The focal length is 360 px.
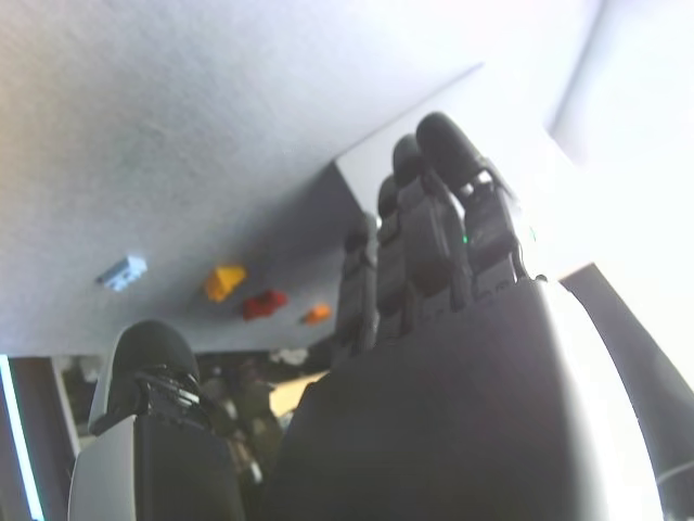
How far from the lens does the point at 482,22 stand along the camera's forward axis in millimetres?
239

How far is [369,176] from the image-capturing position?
279 millimetres

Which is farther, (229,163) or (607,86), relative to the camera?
(607,86)

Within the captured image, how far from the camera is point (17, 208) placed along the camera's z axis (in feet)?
0.644

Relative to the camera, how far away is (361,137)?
0.283 metres

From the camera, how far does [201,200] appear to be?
0.860 ft

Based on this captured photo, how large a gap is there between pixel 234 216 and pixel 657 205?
442 millimetres

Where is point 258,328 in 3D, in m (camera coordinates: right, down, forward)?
(-0.188, 0.086, 0.595)

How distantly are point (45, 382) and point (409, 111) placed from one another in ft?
2.181

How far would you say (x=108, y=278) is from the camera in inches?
11.03

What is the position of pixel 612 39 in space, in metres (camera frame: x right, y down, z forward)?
(0.210, -0.207, 0.305)

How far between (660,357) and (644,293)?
0.103 m

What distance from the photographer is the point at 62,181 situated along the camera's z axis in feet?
0.642

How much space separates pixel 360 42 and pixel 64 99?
153 millimetres

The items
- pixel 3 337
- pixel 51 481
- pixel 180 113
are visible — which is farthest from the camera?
pixel 51 481

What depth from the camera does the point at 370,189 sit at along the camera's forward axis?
27.6 cm

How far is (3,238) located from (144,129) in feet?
0.373

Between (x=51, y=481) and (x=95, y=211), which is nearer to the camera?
(x=95, y=211)

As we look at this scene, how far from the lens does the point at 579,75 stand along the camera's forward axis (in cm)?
36.0

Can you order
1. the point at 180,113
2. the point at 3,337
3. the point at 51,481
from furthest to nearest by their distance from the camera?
the point at 51,481 → the point at 3,337 → the point at 180,113

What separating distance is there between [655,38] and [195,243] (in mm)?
410

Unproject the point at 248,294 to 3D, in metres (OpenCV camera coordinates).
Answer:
(-0.156, 0.022, 0.454)

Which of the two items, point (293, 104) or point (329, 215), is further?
point (329, 215)
